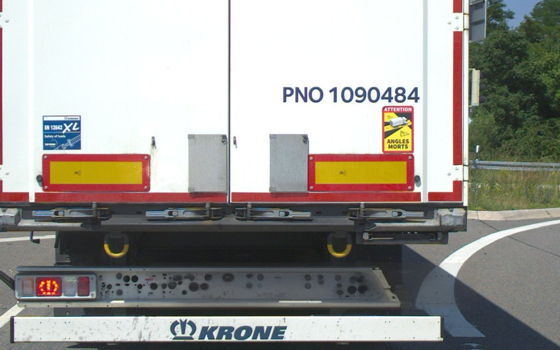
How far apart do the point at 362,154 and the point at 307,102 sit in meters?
0.42

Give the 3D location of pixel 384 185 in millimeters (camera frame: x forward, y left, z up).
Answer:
(6979, -552, -57)

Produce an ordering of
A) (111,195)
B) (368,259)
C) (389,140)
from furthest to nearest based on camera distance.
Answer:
(368,259), (389,140), (111,195)

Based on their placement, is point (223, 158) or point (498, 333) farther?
point (498, 333)

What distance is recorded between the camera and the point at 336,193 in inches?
277

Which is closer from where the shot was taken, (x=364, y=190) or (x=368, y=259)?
(x=364, y=190)

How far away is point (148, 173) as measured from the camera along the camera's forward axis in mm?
6971

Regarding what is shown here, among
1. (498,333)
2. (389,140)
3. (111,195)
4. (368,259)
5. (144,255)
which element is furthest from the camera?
(498,333)

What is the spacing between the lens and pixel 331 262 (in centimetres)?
954

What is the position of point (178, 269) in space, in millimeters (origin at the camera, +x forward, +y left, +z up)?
(9949, 766, -707)

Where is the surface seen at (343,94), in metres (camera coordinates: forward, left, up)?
(7.37, -0.35, 0.45)

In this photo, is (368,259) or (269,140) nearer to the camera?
(269,140)

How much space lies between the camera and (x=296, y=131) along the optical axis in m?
7.31

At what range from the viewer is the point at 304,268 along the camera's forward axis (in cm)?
982

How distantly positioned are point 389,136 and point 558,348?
3193 mm

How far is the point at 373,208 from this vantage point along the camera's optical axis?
7.00 metres

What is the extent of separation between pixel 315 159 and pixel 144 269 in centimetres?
208

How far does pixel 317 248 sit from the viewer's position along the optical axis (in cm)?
901

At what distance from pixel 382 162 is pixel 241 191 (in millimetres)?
823

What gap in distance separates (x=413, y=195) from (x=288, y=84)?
90 centimetres

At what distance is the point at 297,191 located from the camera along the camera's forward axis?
7.30 m

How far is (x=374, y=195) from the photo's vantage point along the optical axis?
6.97 m

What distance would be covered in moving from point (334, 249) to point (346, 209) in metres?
2.04
